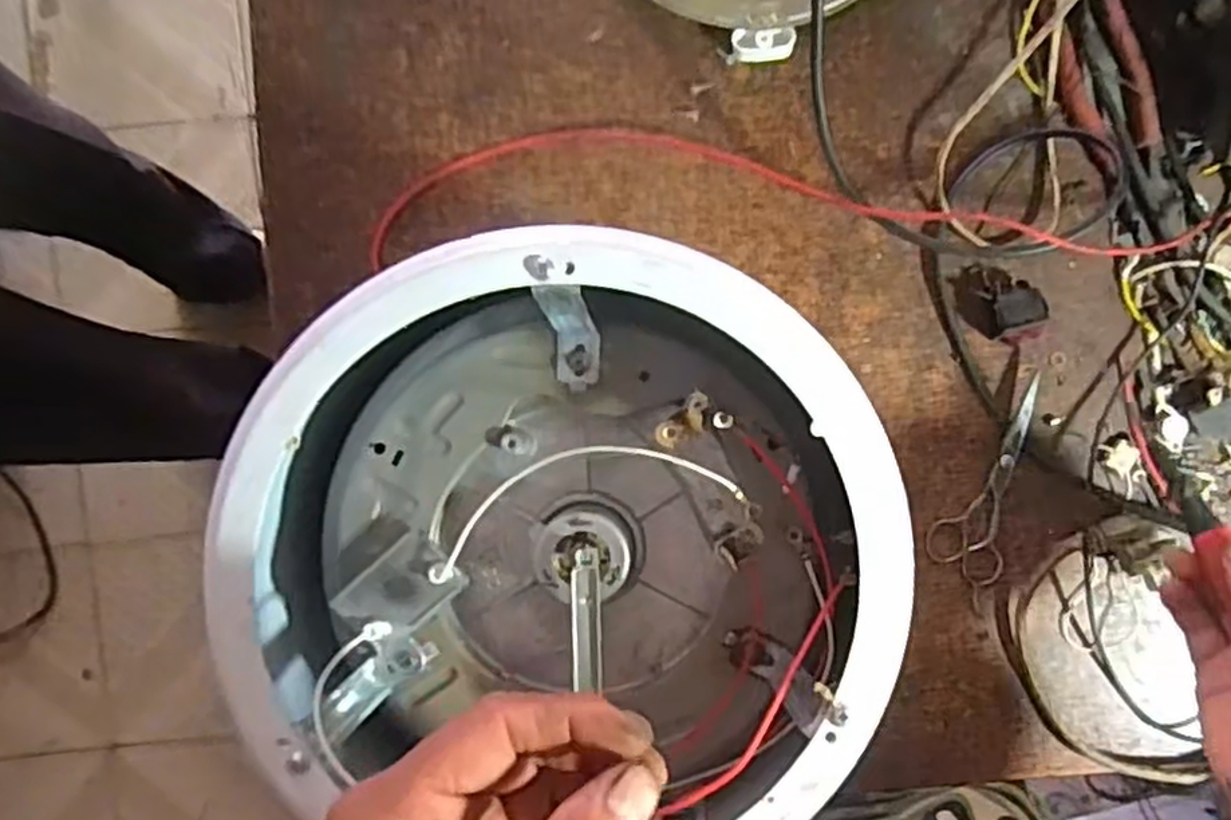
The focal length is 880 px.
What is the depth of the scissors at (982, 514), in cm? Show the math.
Edges: (1024, 378), (977, 608)
Actual span across the line of sight ≈ 13.8 cm
Apparent span = √((1024 - 977)² + (608 - 378)²) = 235 px
Distance = focal length · actual span / apparent span = 880 · 13.8 / 235 = 51.7 cm
